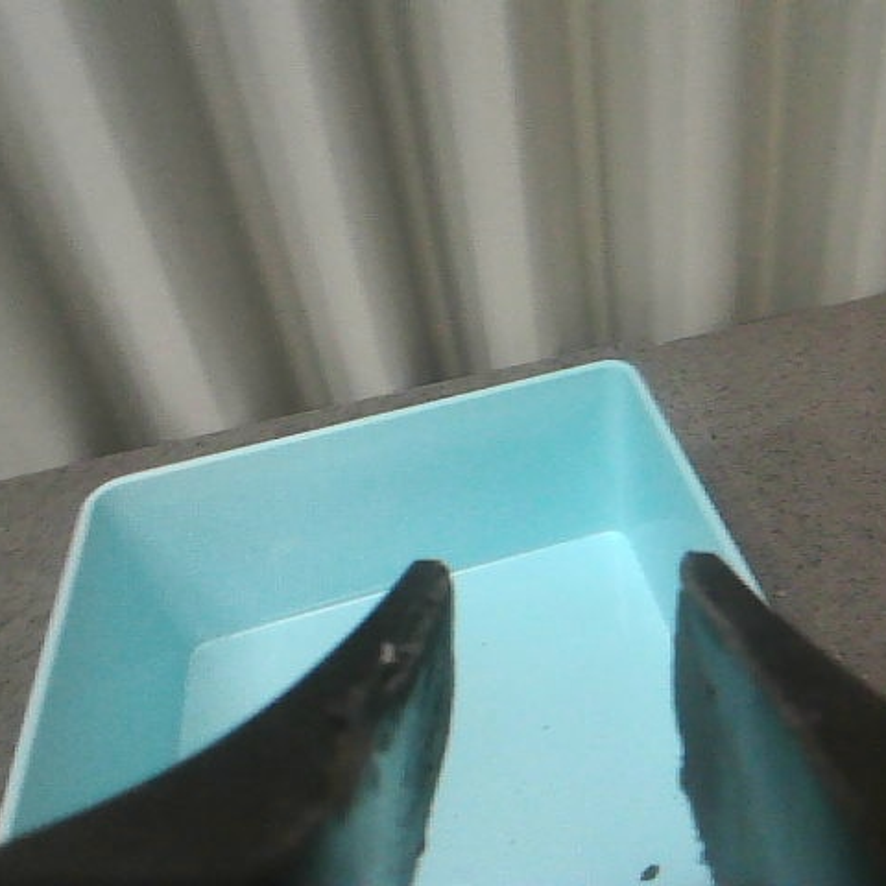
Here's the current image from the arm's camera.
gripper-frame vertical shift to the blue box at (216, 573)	down: 5.8 inches
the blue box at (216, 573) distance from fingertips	13.7 inches
